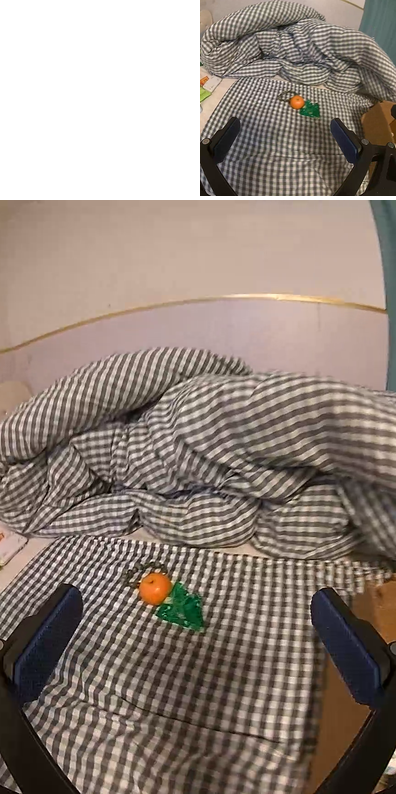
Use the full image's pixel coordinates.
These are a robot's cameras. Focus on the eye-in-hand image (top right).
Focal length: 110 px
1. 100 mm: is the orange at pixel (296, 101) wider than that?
no
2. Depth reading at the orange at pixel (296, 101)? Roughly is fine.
425 mm
